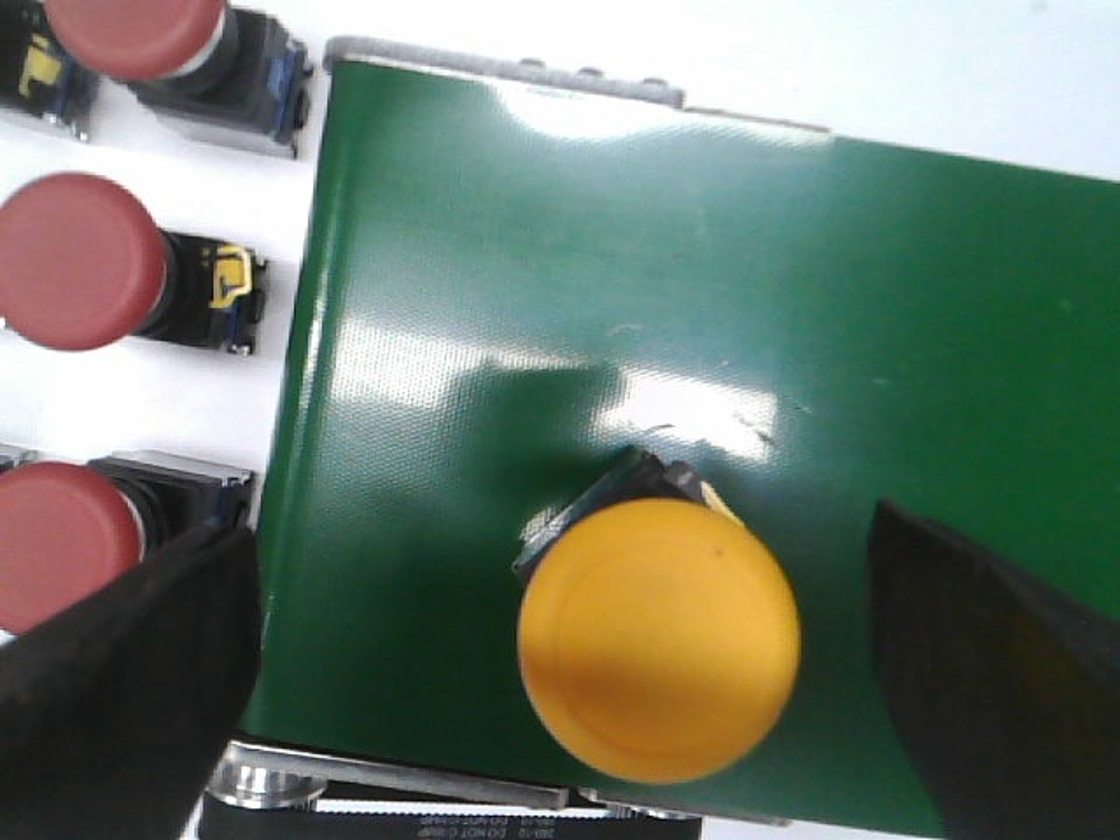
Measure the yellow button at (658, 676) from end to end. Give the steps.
Real size ≈ 3.5 cm
Edge pixels: (658, 499), (658, 783)
Size in pixels = 783 − 499 = 284 px
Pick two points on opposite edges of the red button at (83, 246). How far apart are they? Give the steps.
Real size ≈ 3.7 cm
Edge pixels: (83, 174), (83, 349)
Size in pixels = 349 − 174 = 175 px
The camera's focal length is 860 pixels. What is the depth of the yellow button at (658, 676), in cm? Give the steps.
Depth = focal length × real size / size in pixels = 860 × 3.5 / 284 = 10.6 cm
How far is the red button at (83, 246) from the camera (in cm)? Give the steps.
Depth = focal length × real size / size in pixels = 860 × 3.7 / 175 = 18.2 cm
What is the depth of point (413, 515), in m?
0.19
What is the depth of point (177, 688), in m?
0.08
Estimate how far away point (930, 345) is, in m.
0.19
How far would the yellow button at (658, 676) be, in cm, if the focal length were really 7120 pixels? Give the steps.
Depth = focal length × real size / size in pixels = 7120 × 3.5 / 284 = 87.7 cm
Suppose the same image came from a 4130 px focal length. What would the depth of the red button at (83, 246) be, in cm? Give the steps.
Depth = focal length × real size / size in pixels = 4130 × 3.7 / 175 = 87.3 cm
